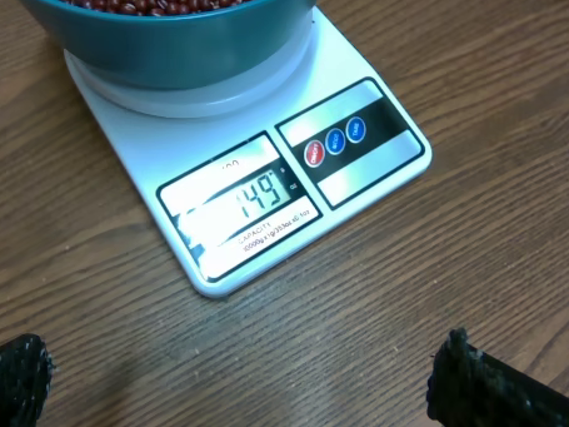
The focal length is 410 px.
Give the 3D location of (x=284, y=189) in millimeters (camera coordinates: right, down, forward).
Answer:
(-1, -12, 212)

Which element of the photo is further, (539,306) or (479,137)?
(479,137)

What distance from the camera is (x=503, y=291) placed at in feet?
0.737

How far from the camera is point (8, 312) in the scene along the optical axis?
0.619ft

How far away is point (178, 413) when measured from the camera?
0.182 metres

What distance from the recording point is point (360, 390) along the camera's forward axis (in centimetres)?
19.7

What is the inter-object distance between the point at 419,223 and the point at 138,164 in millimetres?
156

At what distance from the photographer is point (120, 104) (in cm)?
20.9

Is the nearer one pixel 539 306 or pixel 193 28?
pixel 193 28

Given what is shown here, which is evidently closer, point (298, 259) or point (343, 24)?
point (298, 259)

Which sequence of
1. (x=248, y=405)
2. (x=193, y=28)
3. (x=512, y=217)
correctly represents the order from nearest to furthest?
(x=193, y=28), (x=248, y=405), (x=512, y=217)

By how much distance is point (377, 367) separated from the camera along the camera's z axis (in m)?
0.202

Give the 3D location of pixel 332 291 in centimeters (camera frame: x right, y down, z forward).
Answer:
(2.4, 4.0, 21.3)

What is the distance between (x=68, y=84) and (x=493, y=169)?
26.4cm

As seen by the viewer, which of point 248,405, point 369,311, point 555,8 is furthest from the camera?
point 555,8

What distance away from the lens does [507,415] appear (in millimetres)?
75

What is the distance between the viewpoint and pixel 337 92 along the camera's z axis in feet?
0.766

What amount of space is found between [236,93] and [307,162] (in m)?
0.051

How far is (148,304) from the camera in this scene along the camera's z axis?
0.652 feet

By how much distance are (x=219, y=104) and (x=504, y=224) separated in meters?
0.172

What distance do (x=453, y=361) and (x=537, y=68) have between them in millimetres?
269

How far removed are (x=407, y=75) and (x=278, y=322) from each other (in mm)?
180

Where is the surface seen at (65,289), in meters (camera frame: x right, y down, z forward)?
(-0.111, 0.039, 0.196)
